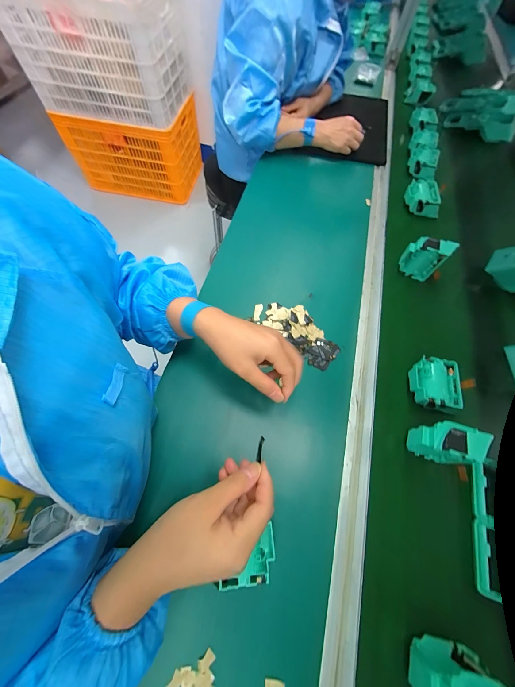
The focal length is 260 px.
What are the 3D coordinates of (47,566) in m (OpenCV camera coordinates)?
(-0.151, 0.160, 0.183)

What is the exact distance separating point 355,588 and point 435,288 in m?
0.555

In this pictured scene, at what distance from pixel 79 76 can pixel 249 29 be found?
1.119m

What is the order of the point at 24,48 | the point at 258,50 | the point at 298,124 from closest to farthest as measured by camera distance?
the point at 258,50 < the point at 298,124 < the point at 24,48

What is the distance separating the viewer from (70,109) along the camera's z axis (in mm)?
1256

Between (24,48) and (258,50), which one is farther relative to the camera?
(24,48)

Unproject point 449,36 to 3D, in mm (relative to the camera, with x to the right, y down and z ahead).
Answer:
(857, -1368, 1142)

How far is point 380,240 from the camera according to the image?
568mm

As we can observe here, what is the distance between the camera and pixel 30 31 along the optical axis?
40.59 inches

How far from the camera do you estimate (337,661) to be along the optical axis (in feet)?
0.916

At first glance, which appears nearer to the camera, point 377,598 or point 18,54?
point 377,598

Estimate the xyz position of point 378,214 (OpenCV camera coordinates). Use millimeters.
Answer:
(281, -299, 593)

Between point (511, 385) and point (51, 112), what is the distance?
2.090 m

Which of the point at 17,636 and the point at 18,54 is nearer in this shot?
the point at 17,636

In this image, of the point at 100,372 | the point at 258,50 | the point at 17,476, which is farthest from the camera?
the point at 258,50

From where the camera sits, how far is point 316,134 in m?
0.634

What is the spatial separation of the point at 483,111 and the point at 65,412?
130.6cm

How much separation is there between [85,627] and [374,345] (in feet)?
1.573

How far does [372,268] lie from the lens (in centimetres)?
51.8

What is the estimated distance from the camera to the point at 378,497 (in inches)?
16.51

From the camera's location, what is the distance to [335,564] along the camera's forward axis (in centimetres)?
32.5

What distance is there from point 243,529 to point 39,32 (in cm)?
184.5

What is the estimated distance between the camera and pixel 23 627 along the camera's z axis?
173mm
